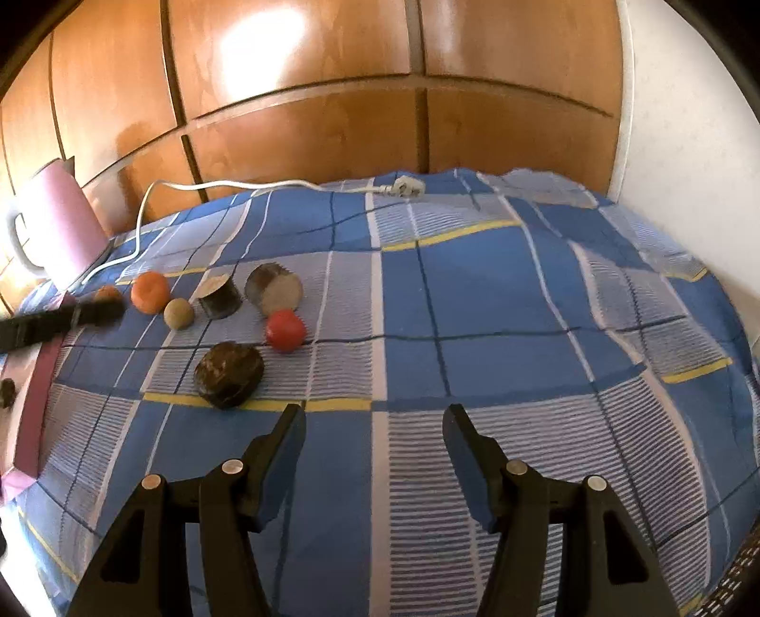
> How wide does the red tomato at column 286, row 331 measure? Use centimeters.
The red tomato at column 286, row 331: about 2.4 cm.
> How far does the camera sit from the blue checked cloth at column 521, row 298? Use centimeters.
It's 19.8 cm away.
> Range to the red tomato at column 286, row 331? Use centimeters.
That's 16.9 cm.
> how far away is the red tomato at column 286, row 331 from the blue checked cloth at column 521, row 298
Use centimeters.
16.6 cm
